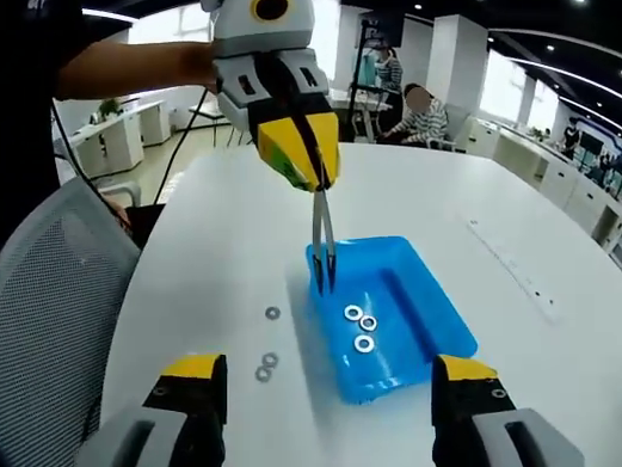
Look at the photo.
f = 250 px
further back: the surface at x=333, y=223 or the surface at x=435, y=75 = the surface at x=435, y=75
sensor-to-surface at x=373, y=77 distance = 1.56 m
closer to camera (the surface at x=257, y=129 vs the surface at x=419, y=406) = the surface at x=257, y=129
distance camera to the surface at x=173, y=104 = 3.51 m
